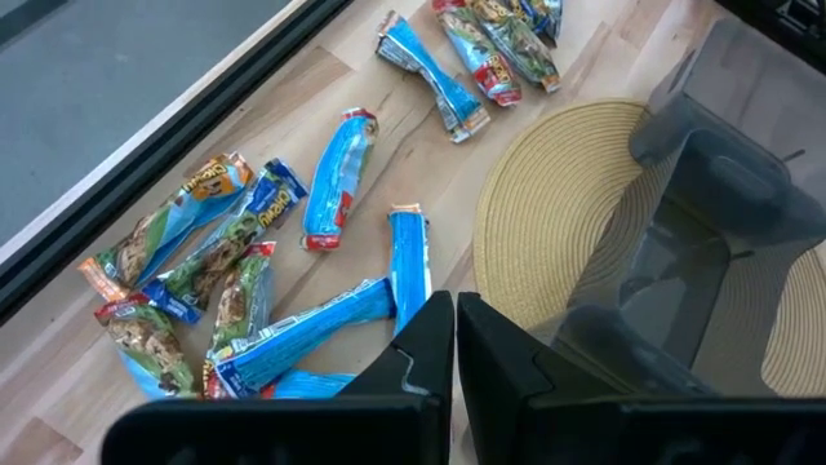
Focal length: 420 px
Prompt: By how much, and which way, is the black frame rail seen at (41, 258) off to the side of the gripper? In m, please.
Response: 0.262 meters to the left

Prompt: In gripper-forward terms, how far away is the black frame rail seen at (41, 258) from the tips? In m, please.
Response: 0.157 meters

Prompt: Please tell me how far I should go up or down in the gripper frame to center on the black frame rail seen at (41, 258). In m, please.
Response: 0.053 meters down

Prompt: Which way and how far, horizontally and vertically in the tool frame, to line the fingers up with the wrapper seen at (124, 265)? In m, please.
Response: 0.206 meters to the left; 0.058 meters down

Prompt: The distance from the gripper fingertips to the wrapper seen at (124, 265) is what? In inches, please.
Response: 10.5 inches

